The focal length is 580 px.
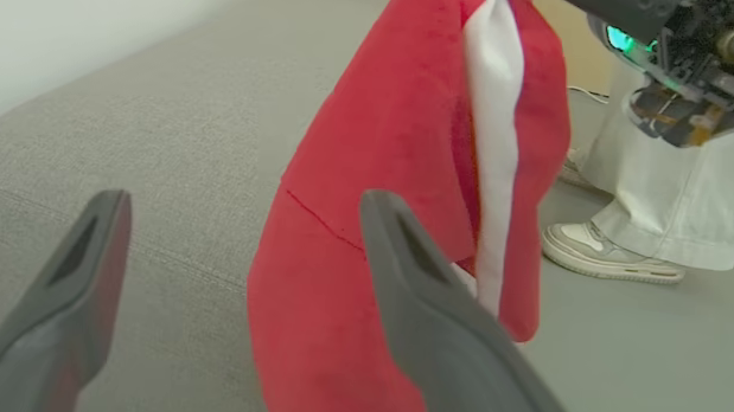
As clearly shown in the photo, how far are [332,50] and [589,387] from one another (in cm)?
59.3

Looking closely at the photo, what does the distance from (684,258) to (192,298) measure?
3.085ft

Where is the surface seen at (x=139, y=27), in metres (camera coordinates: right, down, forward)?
(-0.365, -0.287, 0.875)

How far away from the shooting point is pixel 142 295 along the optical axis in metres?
0.446

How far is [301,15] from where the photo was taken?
3.096ft

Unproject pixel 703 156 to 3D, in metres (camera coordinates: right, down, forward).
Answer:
(0.531, -0.083, 1.021)

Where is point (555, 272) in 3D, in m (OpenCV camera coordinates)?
(0.328, 0.114, 1.129)

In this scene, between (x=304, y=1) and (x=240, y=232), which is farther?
(x=304, y=1)

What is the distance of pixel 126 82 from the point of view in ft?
2.037

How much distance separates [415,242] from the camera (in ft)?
0.329

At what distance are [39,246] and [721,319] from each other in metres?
1.111

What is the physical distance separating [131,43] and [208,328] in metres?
0.614

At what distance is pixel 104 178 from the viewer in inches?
18.70

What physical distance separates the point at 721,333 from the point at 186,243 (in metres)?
0.981

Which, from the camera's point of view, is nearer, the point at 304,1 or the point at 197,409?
the point at 197,409

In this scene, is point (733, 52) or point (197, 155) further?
point (197, 155)

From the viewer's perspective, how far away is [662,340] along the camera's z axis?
103.9 centimetres

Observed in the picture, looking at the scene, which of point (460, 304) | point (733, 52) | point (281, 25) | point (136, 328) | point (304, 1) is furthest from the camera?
point (304, 1)

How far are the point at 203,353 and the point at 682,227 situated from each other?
0.907 metres

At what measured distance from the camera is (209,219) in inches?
18.28

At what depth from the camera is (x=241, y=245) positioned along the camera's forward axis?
454 millimetres

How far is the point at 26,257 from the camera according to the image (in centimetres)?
45.6

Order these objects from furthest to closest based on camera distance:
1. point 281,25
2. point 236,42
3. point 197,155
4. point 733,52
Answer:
1. point 281,25
2. point 236,42
3. point 197,155
4. point 733,52
